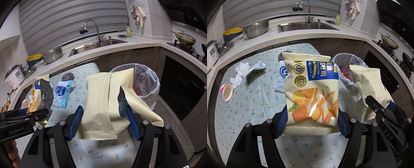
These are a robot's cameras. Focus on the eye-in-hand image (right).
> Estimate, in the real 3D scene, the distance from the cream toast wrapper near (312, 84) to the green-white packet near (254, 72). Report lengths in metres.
Around 0.320 m.
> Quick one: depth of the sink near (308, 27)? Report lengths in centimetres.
The sink near (308, 27) sits about 80.4 cm away.
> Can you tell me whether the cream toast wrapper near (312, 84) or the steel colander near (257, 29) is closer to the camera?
Should be the cream toast wrapper.
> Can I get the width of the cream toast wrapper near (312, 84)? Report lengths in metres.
It measures about 0.067 m.
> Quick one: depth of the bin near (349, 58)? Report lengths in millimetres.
455 mm or so.
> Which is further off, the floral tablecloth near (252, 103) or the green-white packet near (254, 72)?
My answer is the green-white packet.
